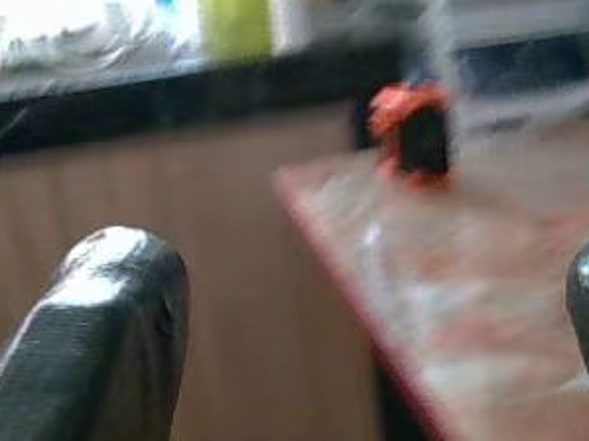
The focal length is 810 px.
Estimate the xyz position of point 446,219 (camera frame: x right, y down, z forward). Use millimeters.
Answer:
(136, -1, 709)

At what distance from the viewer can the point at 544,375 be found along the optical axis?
0.436m

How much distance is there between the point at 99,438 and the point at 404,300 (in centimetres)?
50.2

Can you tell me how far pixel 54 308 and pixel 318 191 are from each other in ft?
2.567

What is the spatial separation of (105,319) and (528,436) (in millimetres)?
351

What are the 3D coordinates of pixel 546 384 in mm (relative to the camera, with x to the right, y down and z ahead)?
(137, 89, 427)

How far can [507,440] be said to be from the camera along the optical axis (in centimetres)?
38.5

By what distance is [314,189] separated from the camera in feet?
2.850

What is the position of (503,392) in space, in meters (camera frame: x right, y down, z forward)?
(0.113, 0.093, 0.425)

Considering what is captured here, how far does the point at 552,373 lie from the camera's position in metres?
0.437

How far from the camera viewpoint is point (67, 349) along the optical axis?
71 millimetres

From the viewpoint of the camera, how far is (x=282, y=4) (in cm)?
127.0

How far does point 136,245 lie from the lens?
0.094m

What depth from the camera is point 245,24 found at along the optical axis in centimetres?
133.2

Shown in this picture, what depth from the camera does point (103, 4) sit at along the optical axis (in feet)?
5.370
